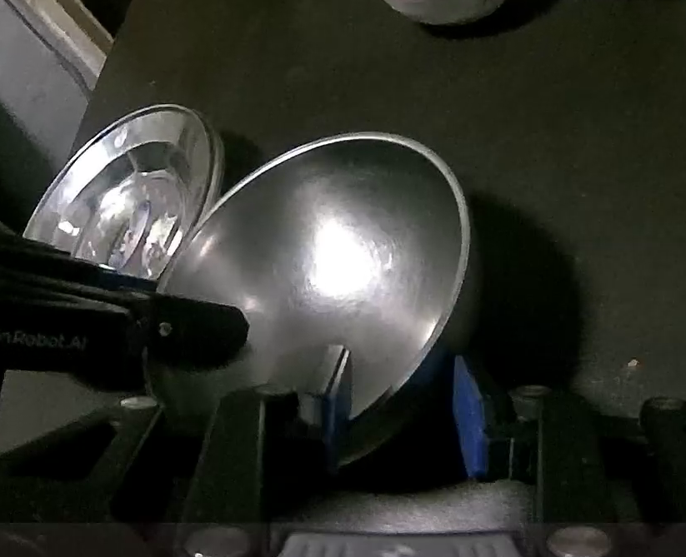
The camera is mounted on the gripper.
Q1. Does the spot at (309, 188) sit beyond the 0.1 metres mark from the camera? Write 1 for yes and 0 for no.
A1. 1

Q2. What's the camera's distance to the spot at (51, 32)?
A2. Roughly 96.5 centimetres.

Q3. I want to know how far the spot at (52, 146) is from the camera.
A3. About 118.1 centimetres from the camera.

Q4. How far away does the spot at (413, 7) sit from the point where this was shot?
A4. Around 27.1 centimetres.

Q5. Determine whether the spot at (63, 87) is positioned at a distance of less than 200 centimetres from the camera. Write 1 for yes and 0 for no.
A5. 1

